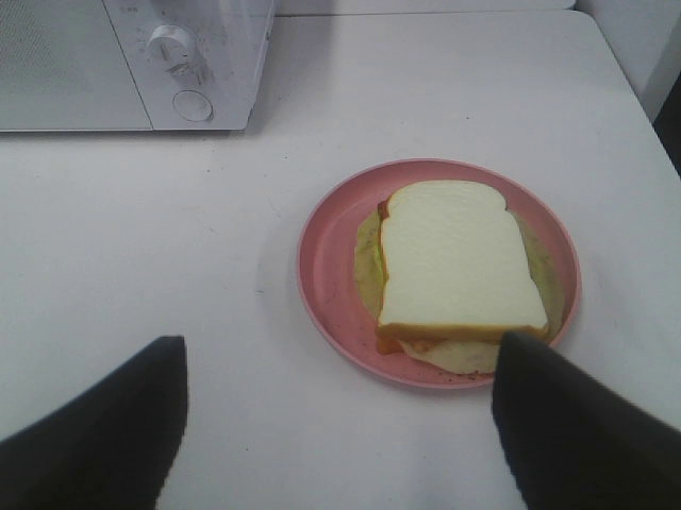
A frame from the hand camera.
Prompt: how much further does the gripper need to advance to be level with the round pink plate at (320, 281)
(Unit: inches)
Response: Looks like 10.9 in.

